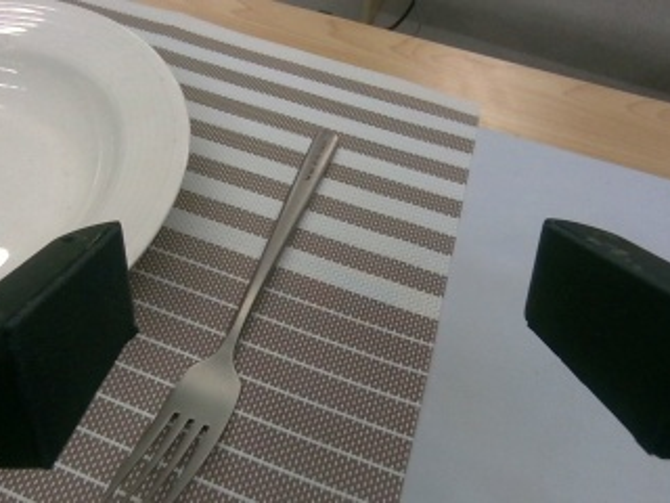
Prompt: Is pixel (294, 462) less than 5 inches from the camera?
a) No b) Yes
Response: a

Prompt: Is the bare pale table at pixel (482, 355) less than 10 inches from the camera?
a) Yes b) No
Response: a

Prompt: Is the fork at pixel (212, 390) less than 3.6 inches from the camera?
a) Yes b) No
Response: b

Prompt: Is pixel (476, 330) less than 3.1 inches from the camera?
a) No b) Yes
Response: a

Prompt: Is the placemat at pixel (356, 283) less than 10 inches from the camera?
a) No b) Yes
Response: b

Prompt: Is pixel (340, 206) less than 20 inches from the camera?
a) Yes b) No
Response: a

